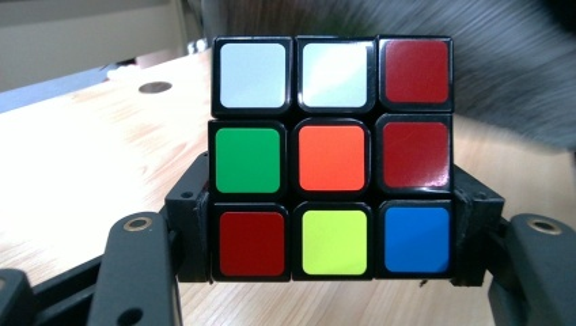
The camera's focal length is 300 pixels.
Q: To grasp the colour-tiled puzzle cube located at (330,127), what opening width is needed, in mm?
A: 62 millimetres
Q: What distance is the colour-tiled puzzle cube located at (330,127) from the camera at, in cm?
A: 7.6 centimetres
